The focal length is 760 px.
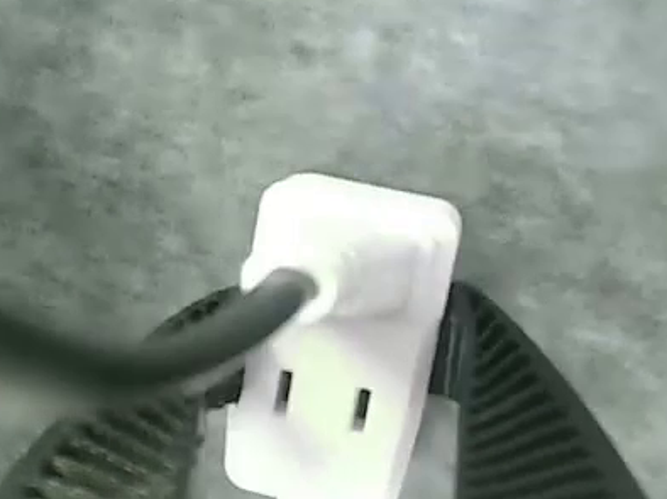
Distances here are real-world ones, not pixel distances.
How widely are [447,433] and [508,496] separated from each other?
0.051 metres

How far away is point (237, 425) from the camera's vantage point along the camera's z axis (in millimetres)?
123

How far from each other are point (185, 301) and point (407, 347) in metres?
0.043

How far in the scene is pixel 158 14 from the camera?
0.126 meters

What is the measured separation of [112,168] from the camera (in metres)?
0.133

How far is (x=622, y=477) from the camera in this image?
0.280ft

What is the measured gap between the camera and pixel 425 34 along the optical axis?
12.2 centimetres

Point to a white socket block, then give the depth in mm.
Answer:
(349, 244), 108 mm

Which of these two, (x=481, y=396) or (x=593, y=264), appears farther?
(x=593, y=264)

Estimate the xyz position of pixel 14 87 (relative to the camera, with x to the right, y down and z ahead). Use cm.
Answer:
(-5.5, -2.8, 13.2)

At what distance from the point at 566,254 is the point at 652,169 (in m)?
0.020

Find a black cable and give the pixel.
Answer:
[16,352]

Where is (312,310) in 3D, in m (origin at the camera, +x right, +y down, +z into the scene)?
(-0.003, 0.008, 0.100)

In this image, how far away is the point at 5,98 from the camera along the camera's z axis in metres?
0.133

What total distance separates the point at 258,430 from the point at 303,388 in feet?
0.034

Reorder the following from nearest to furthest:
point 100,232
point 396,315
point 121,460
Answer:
1. point 121,460
2. point 396,315
3. point 100,232

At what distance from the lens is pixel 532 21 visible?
119 mm

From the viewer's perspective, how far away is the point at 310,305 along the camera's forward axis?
0.101m
